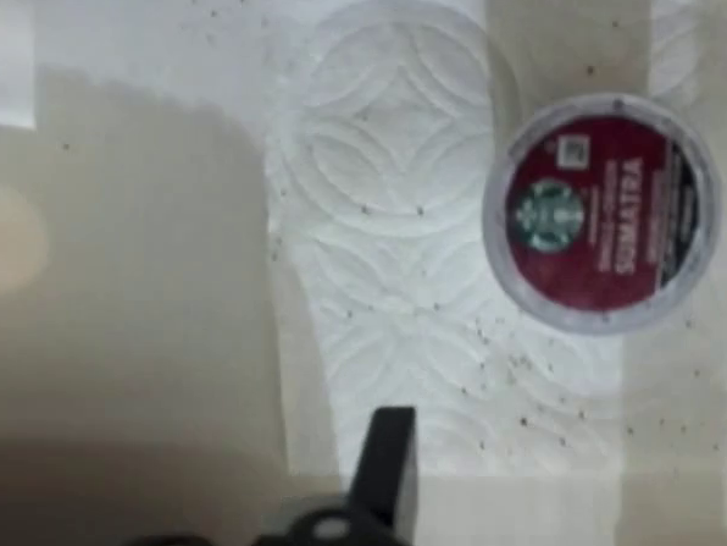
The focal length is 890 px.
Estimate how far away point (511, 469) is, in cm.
24.4
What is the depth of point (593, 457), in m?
0.244
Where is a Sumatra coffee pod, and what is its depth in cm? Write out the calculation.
Pixel: (603, 186)
Edges: (601, 94), (601, 334)
Size in the image = 334 − 94 = 240 px
Physical size ≈ 4.8 cm
Distance = focal length × physical size / size in the image = 890 × 4.8 / 240 = 17.8 cm
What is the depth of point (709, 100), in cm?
22.1
